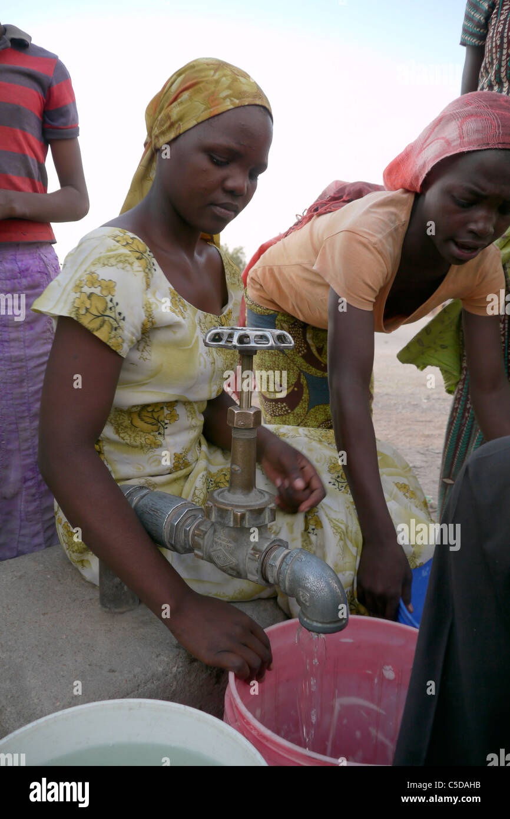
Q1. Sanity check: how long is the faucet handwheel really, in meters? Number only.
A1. 0.1

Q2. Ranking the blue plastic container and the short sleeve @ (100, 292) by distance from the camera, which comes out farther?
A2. blue plastic container

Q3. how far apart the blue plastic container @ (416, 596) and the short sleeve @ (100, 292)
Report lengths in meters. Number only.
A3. 0.6

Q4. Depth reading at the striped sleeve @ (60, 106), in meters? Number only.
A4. 1.6

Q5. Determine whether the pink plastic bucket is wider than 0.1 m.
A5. yes

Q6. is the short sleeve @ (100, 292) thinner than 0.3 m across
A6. yes

